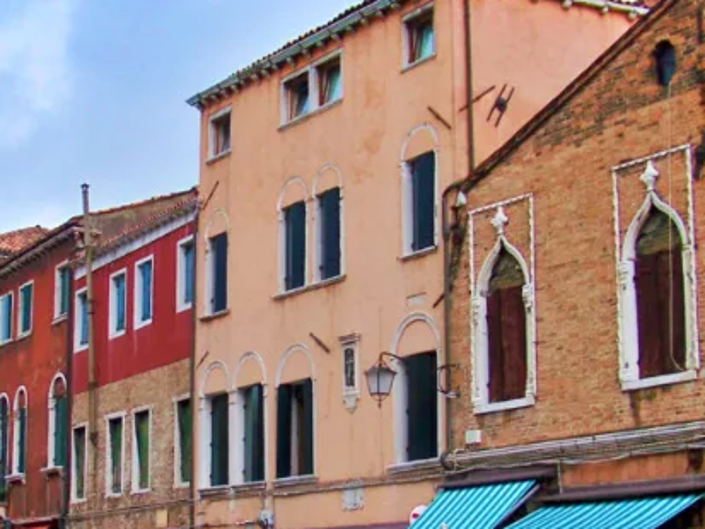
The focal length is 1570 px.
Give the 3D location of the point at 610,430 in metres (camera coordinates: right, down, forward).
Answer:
(3.05, 1.98, 18.71)

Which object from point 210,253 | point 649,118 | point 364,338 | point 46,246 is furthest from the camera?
point 46,246

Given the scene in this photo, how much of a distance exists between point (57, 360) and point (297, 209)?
370 inches

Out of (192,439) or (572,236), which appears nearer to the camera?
(572,236)

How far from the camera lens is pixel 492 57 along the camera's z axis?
886 inches

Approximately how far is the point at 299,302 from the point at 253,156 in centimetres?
323

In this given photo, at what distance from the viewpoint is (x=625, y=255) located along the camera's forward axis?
18987 millimetres

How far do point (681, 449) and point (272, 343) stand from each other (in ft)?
29.8

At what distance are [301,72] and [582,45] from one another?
4.75m

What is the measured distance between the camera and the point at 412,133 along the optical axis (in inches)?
899

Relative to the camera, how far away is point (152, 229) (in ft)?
96.8

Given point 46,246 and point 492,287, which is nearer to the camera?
point 492,287

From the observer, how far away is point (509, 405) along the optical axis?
796 inches

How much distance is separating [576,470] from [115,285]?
14.1 meters

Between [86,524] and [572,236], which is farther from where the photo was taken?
[86,524]

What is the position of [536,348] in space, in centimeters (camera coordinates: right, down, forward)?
(232, 107, 1996)

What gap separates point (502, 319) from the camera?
815 inches

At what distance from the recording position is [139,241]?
2995 cm

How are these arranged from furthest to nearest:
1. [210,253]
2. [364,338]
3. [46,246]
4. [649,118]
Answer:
[46,246] > [210,253] > [364,338] > [649,118]

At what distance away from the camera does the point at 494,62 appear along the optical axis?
22.5m

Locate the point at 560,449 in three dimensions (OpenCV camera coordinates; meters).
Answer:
(2.54, 2.27, 19.27)

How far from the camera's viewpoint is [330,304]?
23935mm

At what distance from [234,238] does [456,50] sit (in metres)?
6.24
